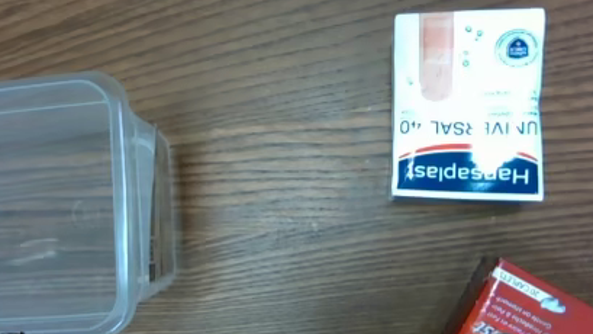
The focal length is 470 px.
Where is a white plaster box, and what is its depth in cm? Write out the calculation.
Location: (470, 103)
Opposite edges: (466, 199), (469, 10)
Apparent size = sqrt((469 - 466)^2 + (199 - 10)^2) = 189 px
True size: about 10.7 cm
Distance from the camera = focal length * true size / apparent size = 470 * 10.7 / 189 = 26.6 cm
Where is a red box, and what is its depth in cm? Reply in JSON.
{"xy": [542, 318], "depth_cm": 24.8}
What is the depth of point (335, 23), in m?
0.314
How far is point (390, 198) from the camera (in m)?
0.299
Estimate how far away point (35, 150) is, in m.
0.351
